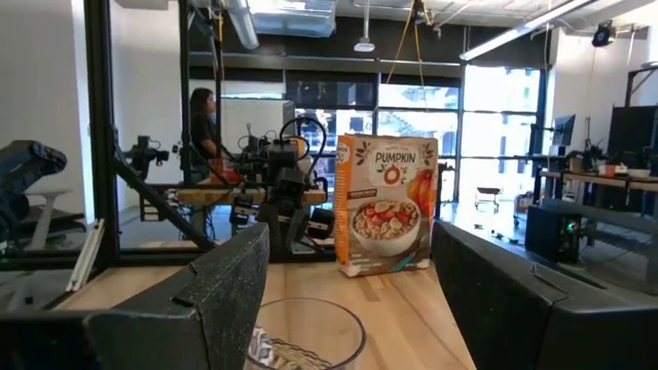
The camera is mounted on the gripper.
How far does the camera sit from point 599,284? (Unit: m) 2.584
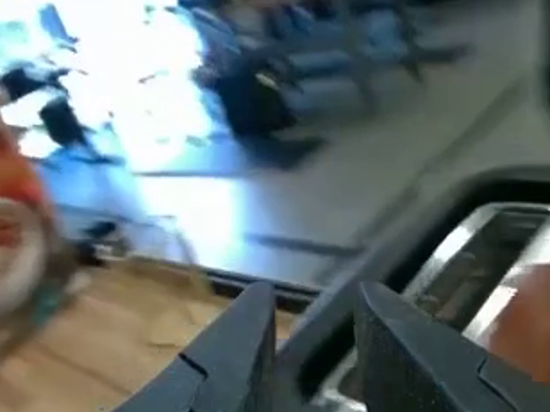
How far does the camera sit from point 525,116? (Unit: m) 2.690
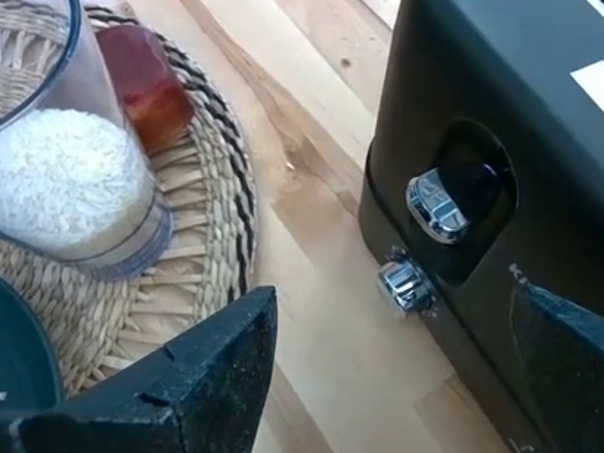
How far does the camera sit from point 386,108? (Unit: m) 0.170
